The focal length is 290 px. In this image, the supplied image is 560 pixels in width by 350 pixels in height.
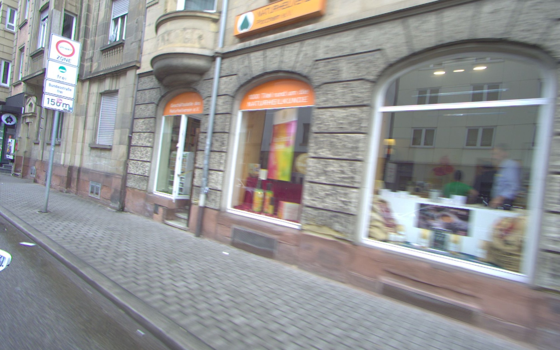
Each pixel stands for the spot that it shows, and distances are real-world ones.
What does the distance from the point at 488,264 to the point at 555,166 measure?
1.35m

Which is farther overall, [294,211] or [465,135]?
[465,135]

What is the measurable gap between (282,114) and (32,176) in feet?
48.0

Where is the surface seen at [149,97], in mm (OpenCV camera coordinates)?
(-3578, -2239, 7831)

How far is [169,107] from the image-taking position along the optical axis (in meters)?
7.60

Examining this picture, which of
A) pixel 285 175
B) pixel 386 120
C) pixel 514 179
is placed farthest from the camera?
pixel 285 175

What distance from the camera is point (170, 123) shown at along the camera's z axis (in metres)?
8.04

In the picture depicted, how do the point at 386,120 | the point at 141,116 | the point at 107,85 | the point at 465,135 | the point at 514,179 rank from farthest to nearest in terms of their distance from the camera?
the point at 107,85 > the point at 141,116 > the point at 465,135 > the point at 386,120 > the point at 514,179

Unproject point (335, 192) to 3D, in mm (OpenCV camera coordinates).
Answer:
(818, 138, 4324)

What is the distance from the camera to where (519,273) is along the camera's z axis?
324 centimetres

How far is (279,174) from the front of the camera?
565 centimetres

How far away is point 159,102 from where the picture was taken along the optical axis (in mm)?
7629

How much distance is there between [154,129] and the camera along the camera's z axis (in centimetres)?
770

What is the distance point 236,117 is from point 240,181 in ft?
4.44

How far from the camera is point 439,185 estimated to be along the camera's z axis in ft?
25.6

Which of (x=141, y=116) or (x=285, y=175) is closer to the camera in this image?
(x=285, y=175)

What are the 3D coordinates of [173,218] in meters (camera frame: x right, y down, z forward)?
(-2.70, 0.86, 7.24)

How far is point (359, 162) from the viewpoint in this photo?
4181 millimetres

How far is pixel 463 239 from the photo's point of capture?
4007 millimetres

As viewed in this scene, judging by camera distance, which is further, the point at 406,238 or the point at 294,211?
the point at 294,211

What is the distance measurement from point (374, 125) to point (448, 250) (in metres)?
2.00

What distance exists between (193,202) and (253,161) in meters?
1.62

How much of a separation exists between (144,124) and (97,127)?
11.3 feet
